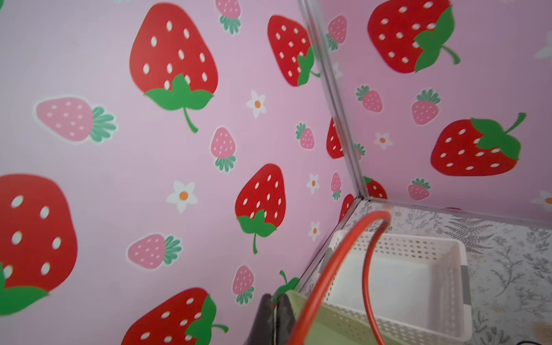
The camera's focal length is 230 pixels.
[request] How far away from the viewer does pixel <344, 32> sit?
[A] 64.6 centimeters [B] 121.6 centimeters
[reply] A
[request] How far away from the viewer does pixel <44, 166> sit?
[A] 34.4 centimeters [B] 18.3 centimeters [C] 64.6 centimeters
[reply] A
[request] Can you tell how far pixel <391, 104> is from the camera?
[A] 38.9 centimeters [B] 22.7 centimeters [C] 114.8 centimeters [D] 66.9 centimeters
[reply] D
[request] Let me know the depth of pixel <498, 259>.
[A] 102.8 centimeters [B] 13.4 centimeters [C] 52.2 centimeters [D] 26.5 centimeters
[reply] C
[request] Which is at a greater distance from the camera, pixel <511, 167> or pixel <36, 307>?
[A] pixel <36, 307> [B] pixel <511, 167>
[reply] B
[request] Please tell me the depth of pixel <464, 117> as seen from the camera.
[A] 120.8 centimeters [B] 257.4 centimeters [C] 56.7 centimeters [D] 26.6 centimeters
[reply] C
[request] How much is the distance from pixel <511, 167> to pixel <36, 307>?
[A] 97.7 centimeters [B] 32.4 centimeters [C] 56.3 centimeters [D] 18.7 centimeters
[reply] A
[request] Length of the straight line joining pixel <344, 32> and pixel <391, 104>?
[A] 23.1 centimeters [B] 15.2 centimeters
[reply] A
